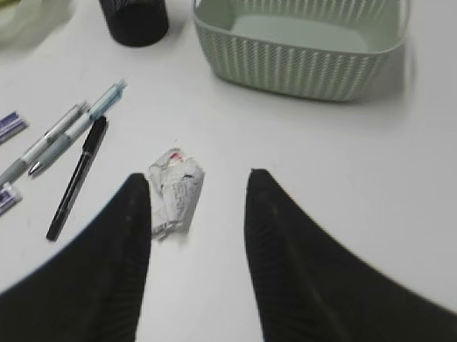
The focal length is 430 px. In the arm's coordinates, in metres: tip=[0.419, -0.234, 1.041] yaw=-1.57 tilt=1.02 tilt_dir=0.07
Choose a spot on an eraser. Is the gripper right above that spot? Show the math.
Eraser: at (3, 129)
Spot straight below the gripper: (231, 331)
Offset right in the image ≈ -0.225 m
Offset up in the image ≈ 0.197 m
Image right, in the arm's axes = (cos(yaw), sin(yaw)) = (cos(-1.57), sin(-1.57)) = (0.001, -1.000)
Image up, in the arm's axes = (-sin(yaw), cos(yaw)) = (1.000, 0.001)
Move = offset right · image right + offset up · image up = -0.225 · (0.001, -1.000) + 0.197 · (1.000, 0.001) = (0.197, 0.225) m
New position = tip + move = (0.419, -0.234) + (0.197, 0.225) = (0.616, -0.009) m
Length of the move = √(0.197² + 0.225²) = 0.299 m
Lined up (within 0.02 m)? 0.299 ≥ 0.02, so no
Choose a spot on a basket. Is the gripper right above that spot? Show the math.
Basket: at (299, 24)
Spot straight below the gripper: (231, 331)
Offset right in the image ≈ 0.103 m
Offset up in the image ≈ 0.336 m
Image right, in the arm's axes = (cos(yaw), sin(yaw)) = (cos(-1.57), sin(-1.57)) = (0.001, -1.000)
Image up, in the arm's axes = (-sin(yaw), cos(yaw)) = (1.000, 0.001)
Move = offset right · image right + offset up · image up = 0.103 · (0.001, -1.000) + 0.336 · (1.000, 0.001) = (0.336, -0.103) m
New position = tip + move = (0.419, -0.234) + (0.336, -0.103) = (0.755, -0.337) m
Length of the move = √(0.336² + (-0.103)²) = 0.351 m
Lined up (within 0.02 m)? 0.351 ≥ 0.02, so no
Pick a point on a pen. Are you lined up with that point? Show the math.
Pen: at (93, 141)
Spot straight below the gripper: (231, 331)
Offset right in the image ≈ -0.130 m
Offset up in the image ≈ 0.178 m
Image right, in the arm's axes = (cos(yaw), sin(yaw)) = (cos(-1.57), sin(-1.57)) = (0.001, -1.000)
Image up, in the arm's axes = (-sin(yaw), cos(yaw)) = (1.000, 0.001)
Move = offset right · image right + offset up · image up = -0.130 · (0.001, -1.000) + 0.178 · (1.000, 0.001) = (0.178, 0.130) m
New position = tip + move = (0.419, -0.234) + (0.178, 0.130) = (0.597, -0.104) m
Length of the move = √(0.178² + 0.130²) = 0.220 m
Lined up (within 0.02 m)? 0.220 ≥ 0.02, so no
